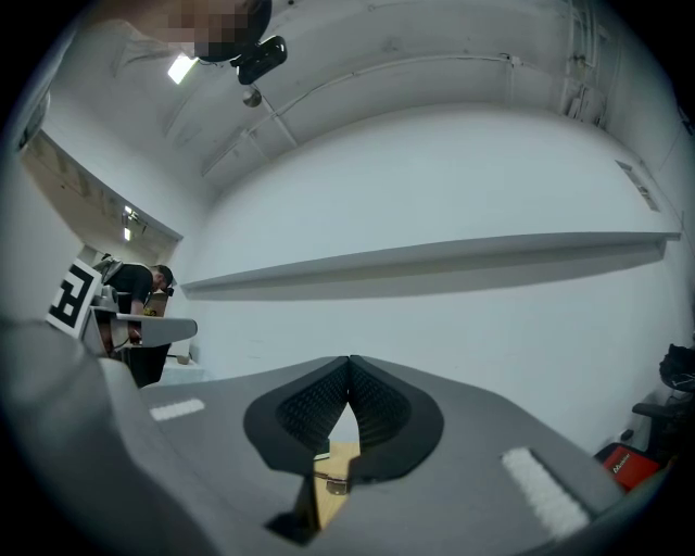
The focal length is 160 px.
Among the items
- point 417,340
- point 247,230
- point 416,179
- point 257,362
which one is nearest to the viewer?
point 417,340

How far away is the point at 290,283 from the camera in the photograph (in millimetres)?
957

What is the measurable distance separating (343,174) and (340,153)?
0.325 meters

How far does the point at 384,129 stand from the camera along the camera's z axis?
3.423 feet

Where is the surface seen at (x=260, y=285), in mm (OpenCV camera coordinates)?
(-624, 75, 1066)

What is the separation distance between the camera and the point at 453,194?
61.3 centimetres

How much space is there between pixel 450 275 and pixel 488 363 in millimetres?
387

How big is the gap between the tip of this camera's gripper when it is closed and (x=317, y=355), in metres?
0.717

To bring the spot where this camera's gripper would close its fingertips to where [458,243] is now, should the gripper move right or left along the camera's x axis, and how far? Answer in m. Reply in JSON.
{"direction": "right", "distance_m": 0.425}

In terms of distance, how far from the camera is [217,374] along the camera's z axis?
922 mm

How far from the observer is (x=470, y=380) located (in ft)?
1.521

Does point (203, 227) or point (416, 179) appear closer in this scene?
point (416, 179)

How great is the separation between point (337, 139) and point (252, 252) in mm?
1235

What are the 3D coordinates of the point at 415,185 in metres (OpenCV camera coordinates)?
(0.323, -0.435, 0.710)

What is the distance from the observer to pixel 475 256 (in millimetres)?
620

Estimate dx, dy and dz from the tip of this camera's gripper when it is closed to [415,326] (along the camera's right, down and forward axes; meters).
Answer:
(0.276, 0.159, 0.517)

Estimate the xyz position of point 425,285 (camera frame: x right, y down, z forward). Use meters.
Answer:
(0.329, 0.046, 0.670)

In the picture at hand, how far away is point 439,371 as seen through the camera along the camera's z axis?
0.523 meters

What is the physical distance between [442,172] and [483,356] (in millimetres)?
852

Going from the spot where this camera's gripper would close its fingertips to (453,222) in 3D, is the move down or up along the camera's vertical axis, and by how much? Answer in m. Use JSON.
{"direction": "up", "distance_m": 0.259}

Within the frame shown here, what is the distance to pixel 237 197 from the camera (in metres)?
1.635

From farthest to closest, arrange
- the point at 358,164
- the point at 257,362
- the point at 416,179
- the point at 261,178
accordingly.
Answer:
the point at 261,178 → the point at 358,164 → the point at 257,362 → the point at 416,179

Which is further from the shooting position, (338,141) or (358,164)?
(338,141)

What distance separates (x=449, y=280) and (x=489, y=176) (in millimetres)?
563

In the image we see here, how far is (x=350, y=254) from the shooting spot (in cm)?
68.9

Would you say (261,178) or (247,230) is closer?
(247,230)

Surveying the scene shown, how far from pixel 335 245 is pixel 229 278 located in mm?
927
